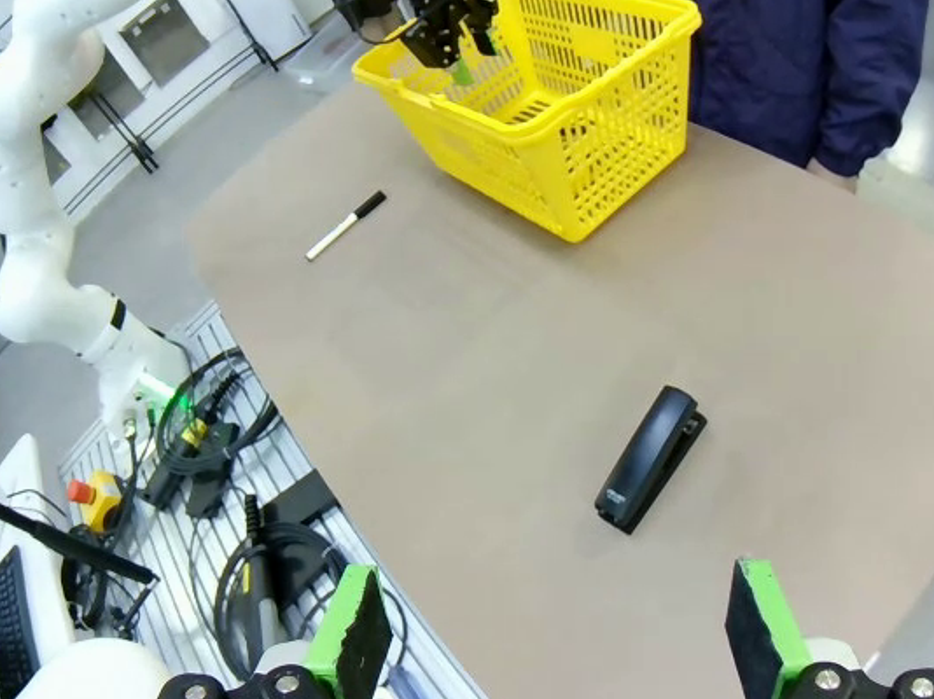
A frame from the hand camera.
Input: Give the horizontal direction the black stapler has to move in to be centred in the image.
(A) left
(B) right
Output: A
Input: To drag the black stapler across to the yellow basket at (x=569, y=119), does it go up or down in the image?
(A) down
(B) up
Output: B
